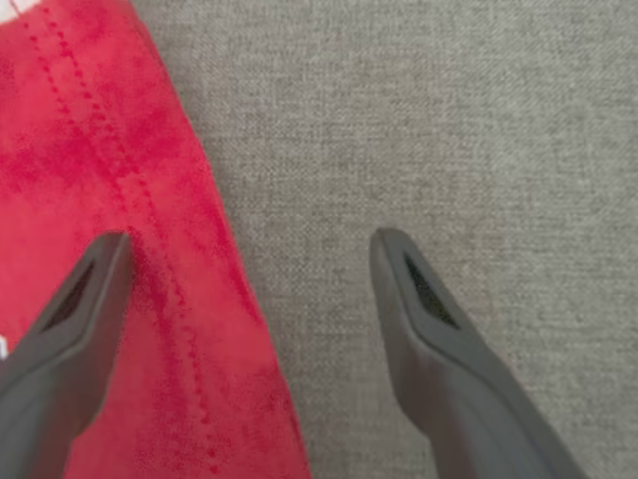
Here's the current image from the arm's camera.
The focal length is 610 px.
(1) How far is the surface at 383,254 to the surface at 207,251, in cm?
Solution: About 3.1 cm, straight-line.
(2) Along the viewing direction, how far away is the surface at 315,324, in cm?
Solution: Close to 11.2 cm.
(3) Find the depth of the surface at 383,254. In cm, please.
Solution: It's about 10.0 cm away.
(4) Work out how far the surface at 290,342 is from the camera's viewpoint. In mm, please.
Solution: 112 mm.
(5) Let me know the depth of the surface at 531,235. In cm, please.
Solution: The depth is 11.6 cm.
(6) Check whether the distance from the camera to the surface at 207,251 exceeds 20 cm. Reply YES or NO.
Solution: NO
